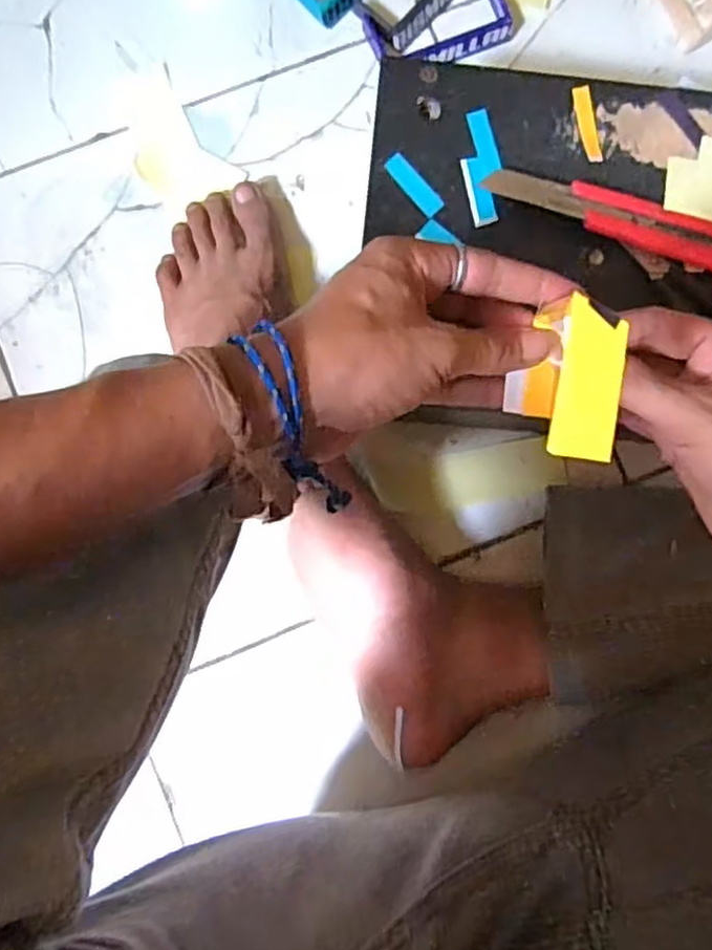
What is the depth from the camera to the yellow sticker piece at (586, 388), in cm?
23.4
